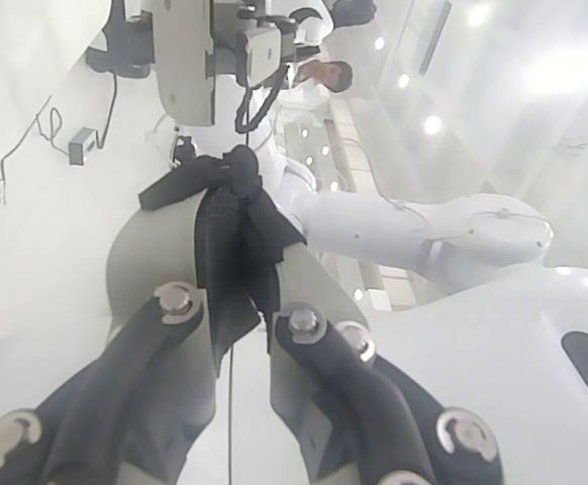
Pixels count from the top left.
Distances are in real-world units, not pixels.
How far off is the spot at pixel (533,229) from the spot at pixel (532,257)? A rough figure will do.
approx. 32 mm
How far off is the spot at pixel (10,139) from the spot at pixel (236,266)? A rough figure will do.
approx. 360 mm
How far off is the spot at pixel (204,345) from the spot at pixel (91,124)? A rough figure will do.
approx. 2456 mm
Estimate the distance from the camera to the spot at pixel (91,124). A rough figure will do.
approx. 2215 mm
